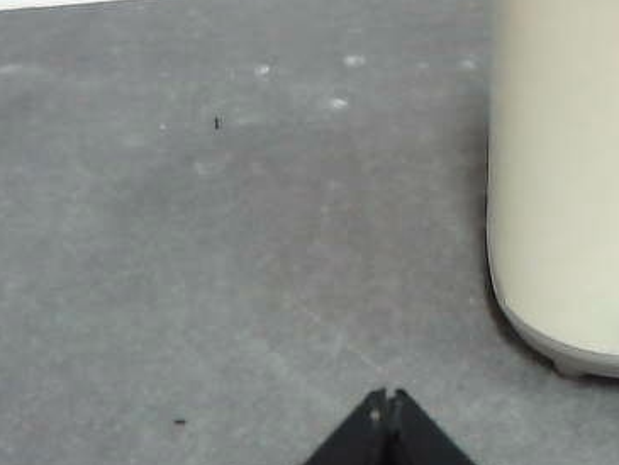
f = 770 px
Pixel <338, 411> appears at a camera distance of 27.3 centimeters.
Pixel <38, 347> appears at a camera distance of 32.4 centimeters.
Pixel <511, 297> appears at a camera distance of 27.1 centimeters.
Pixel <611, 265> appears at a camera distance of 22.8 centimeters.
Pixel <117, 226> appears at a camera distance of 39.6 centimeters.
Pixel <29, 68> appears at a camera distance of 59.8 centimeters.
